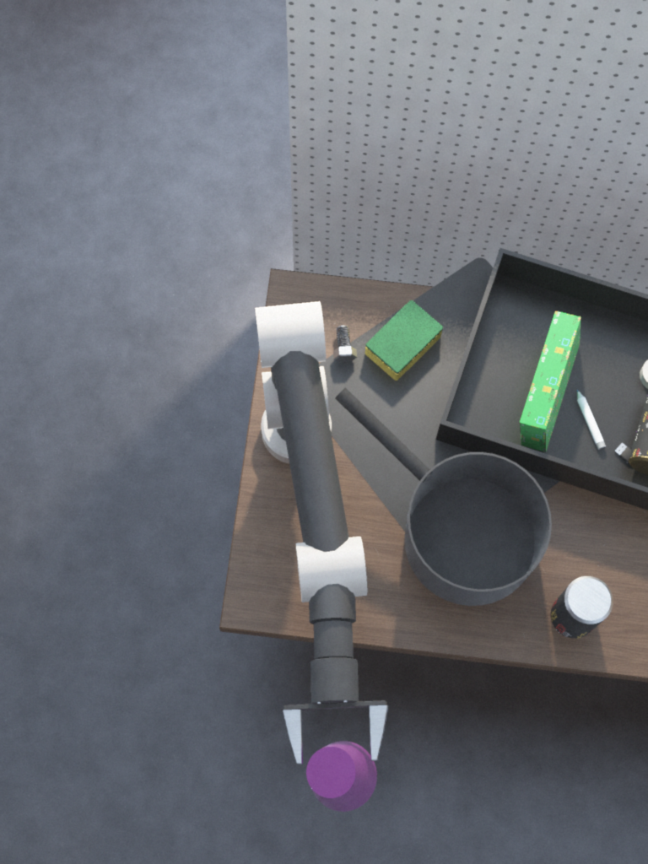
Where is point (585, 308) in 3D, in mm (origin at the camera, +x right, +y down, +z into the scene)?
(406, -192, 2090)

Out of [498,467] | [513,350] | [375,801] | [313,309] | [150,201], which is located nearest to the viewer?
[313,309]

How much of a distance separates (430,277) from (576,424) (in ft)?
2.735

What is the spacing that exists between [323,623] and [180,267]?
1.367 m

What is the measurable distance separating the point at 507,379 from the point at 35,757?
1223 millimetres

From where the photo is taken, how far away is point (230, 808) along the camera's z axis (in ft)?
8.415

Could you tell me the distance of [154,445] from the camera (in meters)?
2.795

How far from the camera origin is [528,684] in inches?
104.13

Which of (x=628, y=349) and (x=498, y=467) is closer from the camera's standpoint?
(x=498, y=467)

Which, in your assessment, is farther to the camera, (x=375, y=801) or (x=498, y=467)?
(x=375, y=801)

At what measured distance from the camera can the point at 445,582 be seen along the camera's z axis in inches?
72.57

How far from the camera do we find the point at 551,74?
2063 millimetres

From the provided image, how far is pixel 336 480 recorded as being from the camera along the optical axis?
177.4 centimetres

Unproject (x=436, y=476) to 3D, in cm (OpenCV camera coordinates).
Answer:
(16.2, 6.4, 193.7)

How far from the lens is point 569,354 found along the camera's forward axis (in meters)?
1.973

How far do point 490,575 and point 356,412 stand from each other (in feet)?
1.031

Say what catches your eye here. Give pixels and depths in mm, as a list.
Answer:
- pot (467, 519): 1980 mm
- box (550, 381): 1949 mm

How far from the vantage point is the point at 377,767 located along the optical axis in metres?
2.592
